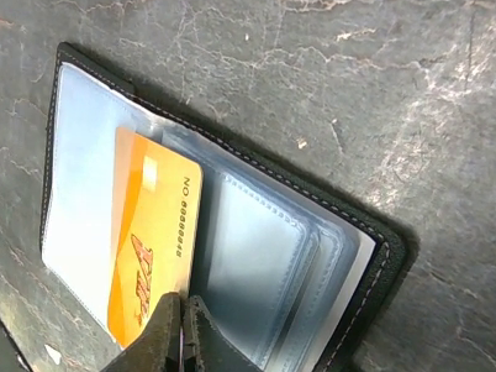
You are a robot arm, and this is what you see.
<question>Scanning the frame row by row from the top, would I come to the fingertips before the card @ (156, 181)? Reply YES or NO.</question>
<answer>NO.</answer>
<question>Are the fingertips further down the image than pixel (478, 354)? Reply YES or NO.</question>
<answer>NO.</answer>
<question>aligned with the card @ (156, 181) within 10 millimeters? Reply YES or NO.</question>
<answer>NO.</answer>
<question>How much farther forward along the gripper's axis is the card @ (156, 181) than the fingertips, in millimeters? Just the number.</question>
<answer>31</answer>
